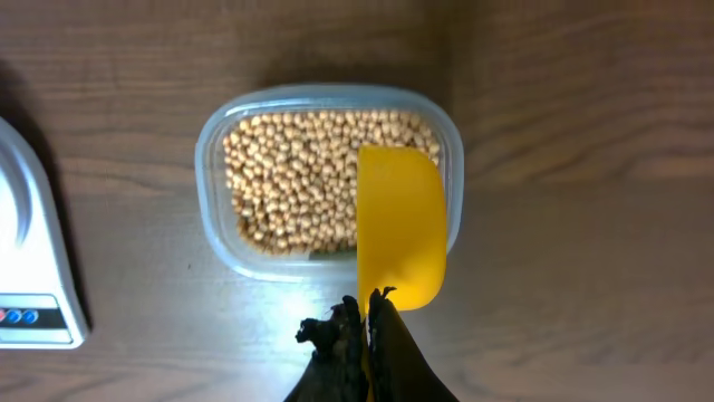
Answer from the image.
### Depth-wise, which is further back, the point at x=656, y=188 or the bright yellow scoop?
I think the point at x=656, y=188.

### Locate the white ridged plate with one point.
I can't find the white ridged plate in this picture.

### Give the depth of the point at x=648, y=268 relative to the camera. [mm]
I'd estimate 310 millimetres.

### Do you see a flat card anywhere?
No.

